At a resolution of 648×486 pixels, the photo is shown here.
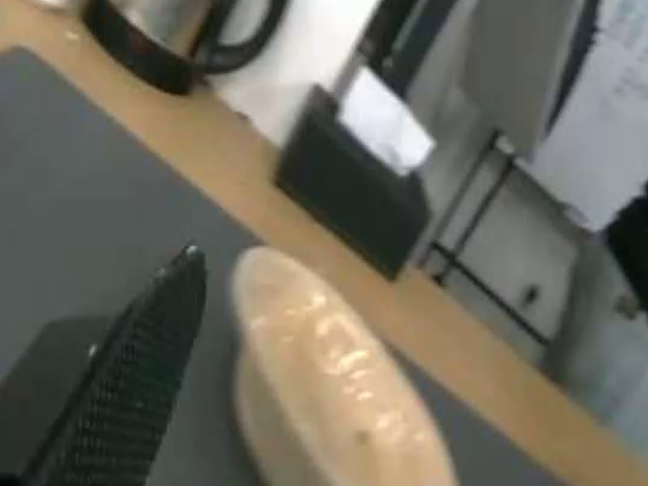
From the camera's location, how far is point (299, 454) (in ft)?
1.102

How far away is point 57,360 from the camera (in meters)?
0.087

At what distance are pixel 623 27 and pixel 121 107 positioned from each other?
225.8 centimetres

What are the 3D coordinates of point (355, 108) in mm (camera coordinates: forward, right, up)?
(743, 44, 127)

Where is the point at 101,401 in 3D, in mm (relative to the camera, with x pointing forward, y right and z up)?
(84, -29, -16)

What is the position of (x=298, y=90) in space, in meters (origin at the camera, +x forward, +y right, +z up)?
(0.798, -0.030, 0.153)

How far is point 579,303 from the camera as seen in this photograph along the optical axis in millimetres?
1257

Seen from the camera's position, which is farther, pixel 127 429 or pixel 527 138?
pixel 527 138

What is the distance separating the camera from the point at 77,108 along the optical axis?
0.559 m

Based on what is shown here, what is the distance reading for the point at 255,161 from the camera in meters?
0.738

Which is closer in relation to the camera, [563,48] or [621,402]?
[621,402]

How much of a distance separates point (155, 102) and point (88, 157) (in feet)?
0.512

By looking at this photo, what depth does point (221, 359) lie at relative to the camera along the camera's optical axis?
1.504ft

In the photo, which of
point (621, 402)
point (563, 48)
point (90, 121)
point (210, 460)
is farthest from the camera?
point (563, 48)

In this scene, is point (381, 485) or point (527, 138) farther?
point (527, 138)

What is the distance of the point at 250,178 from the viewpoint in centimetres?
70.2

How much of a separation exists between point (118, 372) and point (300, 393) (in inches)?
13.59

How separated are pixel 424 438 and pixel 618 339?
35.96 inches

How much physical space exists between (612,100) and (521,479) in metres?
2.086

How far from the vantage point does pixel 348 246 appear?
741 mm

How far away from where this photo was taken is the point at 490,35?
1.641 metres

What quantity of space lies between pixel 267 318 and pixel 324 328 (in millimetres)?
45

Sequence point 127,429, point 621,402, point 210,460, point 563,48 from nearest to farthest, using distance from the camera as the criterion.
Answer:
point 127,429 → point 210,460 → point 621,402 → point 563,48
